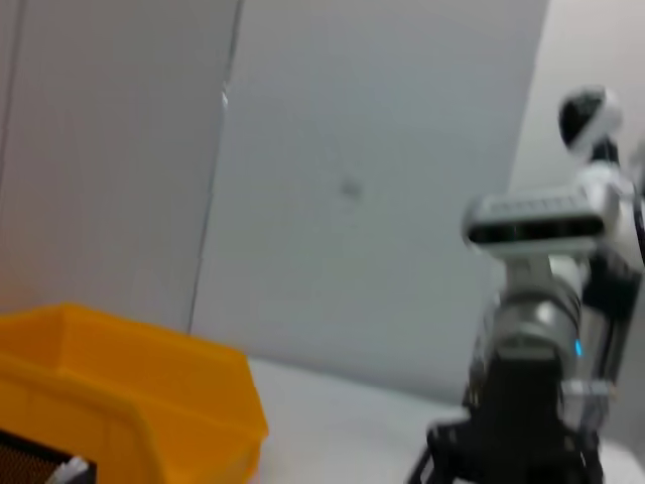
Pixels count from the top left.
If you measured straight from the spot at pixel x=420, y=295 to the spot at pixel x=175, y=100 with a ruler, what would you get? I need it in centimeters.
39.4 centimeters
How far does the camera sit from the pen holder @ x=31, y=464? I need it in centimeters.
33.4 centimeters
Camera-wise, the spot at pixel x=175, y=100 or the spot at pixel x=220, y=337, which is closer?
the spot at pixel x=175, y=100
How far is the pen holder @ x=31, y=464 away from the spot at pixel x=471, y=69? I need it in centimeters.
64.5 centimeters
